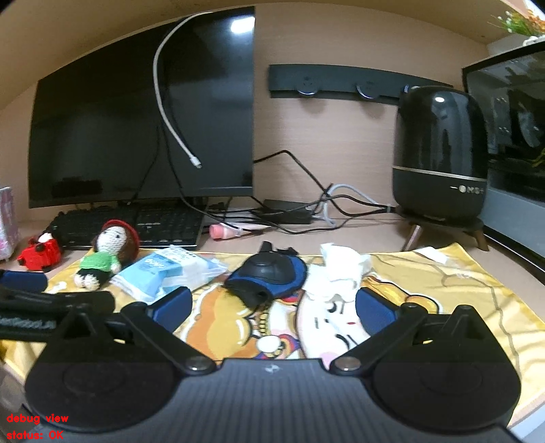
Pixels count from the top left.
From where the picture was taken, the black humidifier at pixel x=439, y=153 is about 36cm away.
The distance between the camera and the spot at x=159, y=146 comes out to 46cm.
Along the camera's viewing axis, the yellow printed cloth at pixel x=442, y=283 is 29cm out.
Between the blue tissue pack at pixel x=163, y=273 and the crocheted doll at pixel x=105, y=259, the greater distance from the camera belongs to the crocheted doll.
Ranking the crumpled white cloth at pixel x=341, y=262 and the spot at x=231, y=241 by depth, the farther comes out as the spot at x=231, y=241.
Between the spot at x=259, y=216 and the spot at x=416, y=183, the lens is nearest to the spot at x=416, y=183.
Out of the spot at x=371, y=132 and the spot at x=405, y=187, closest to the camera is the spot at x=405, y=187.
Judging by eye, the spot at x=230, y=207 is 61cm from the camera.
